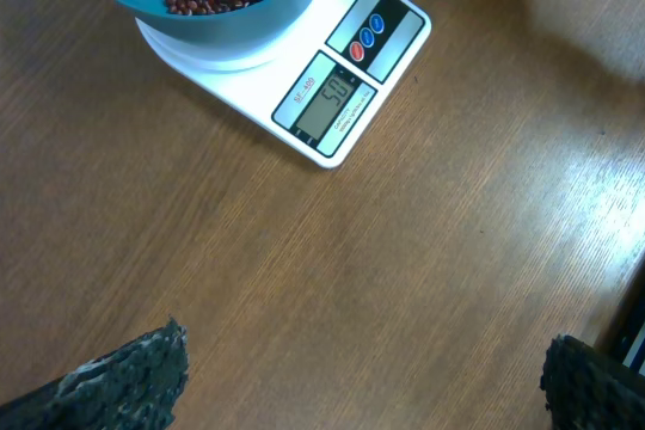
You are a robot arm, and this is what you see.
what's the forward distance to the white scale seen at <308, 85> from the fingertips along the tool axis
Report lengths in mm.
The white scale seen at <308, 85> lies ahead of the gripper tips, along the gripper axis, by 242 mm.

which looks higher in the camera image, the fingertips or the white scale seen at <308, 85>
The white scale seen at <308, 85> is higher in the camera image.

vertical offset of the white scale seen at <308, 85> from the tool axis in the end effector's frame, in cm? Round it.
The gripper's vertical error to the white scale seen at <308, 85>, expressed in its own frame, is 3 cm up.

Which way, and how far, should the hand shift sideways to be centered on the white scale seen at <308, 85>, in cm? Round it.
Compared with the fingertips, the white scale seen at <308, 85> sits off to the side by 5 cm left.

